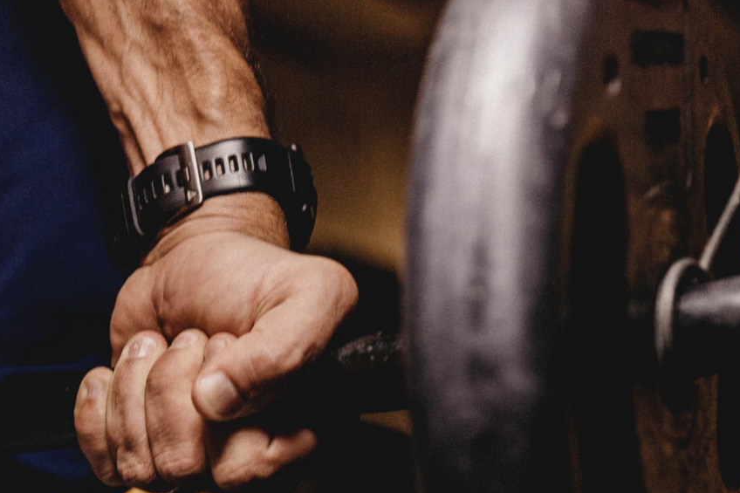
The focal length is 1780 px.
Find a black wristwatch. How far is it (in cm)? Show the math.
Pixel: (212, 180)
Endpoints: (120, 209), (309, 169)
Size in pixels = √((309 - 120)² + (209 - 169)²) = 193 px
True size ≈ 8.9 cm
Depth = focal length × true size / size in pixels = 1780 × 8.9 / 193 = 82.1 cm
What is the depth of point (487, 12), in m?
0.621
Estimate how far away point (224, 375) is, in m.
0.720
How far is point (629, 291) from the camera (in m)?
0.657
